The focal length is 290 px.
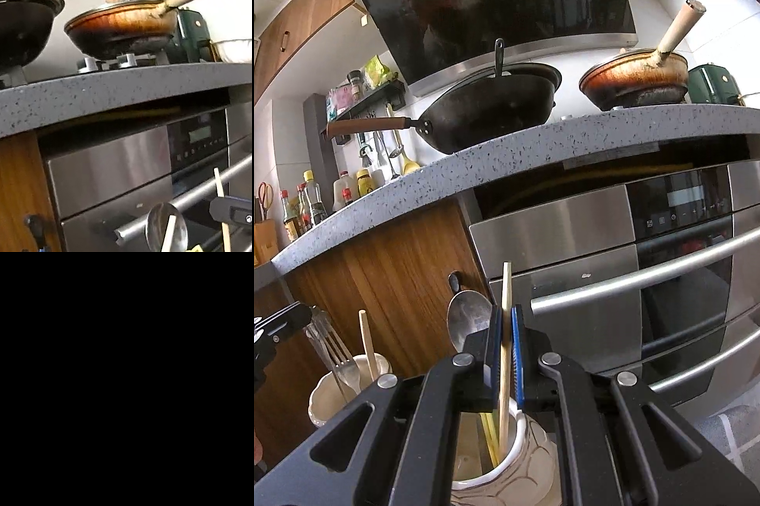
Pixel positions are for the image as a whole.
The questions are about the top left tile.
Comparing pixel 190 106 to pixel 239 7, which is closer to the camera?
pixel 190 106

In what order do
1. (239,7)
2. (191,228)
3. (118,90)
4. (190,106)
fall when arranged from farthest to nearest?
(239,7)
(190,106)
(191,228)
(118,90)

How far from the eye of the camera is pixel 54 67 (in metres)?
0.95

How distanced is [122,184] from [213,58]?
0.88 metres

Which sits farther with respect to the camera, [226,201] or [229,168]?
[229,168]

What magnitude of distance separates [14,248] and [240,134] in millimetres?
521

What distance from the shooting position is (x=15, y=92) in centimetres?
25.6

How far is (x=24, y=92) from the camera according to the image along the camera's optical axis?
26.2cm

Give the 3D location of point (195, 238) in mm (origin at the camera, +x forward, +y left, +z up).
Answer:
(519, -143, -205)

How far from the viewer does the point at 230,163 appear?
0.58 metres

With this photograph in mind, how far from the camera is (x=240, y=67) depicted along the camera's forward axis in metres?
0.56

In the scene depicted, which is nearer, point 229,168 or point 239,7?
point 229,168

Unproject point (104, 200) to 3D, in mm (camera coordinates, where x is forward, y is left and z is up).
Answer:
(363, 27, -95)

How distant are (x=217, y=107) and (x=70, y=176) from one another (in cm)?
35.5

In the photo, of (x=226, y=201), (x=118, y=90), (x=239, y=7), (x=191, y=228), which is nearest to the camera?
(x=226, y=201)

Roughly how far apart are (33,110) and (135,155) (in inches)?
6.76

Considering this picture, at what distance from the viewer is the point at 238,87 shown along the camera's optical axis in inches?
28.74

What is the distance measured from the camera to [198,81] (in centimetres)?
45.2

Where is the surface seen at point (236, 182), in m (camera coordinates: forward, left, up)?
(0.611, -0.255, -0.109)

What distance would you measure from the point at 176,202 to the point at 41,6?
405 millimetres

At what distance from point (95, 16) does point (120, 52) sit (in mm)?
114

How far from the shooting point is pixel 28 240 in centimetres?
29.1

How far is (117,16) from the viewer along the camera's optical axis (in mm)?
653
